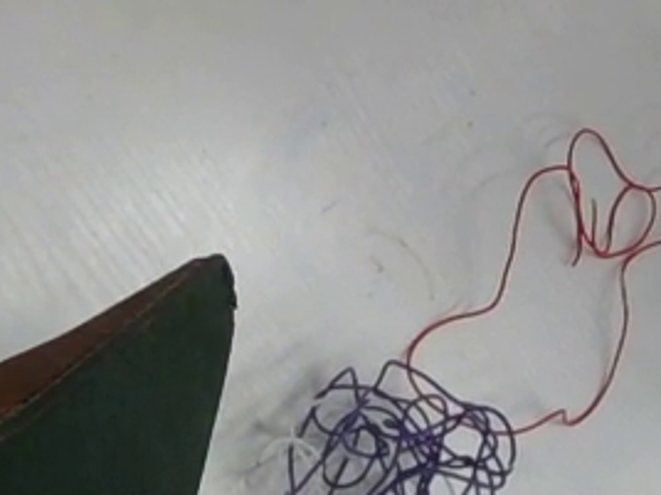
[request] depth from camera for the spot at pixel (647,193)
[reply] Close to 20.2 inches.
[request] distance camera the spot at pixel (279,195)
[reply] Its depth is about 16.9 inches.
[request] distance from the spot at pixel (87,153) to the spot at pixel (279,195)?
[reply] roughly 3.2 inches
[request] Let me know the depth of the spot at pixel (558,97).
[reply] 19.5 inches, roughly.
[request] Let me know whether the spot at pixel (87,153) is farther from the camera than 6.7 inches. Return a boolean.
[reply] true
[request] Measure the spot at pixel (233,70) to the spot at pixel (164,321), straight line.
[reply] ~12.3 inches
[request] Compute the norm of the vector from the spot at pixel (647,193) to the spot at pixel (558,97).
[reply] It's about 3.0 inches.
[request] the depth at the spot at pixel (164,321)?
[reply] Approximately 4.9 inches.
